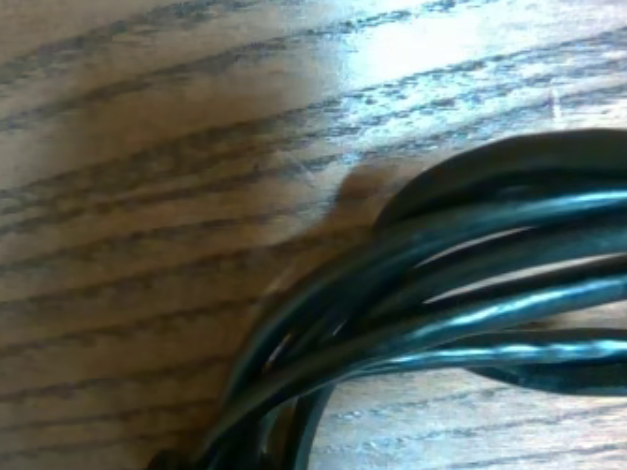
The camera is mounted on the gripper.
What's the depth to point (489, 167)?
0.087 metres
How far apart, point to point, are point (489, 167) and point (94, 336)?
0.061 metres
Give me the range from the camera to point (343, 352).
0.085 metres
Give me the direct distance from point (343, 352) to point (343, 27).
0.044 metres
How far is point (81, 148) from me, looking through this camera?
0.082 metres
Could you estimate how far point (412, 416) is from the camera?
0.096 metres
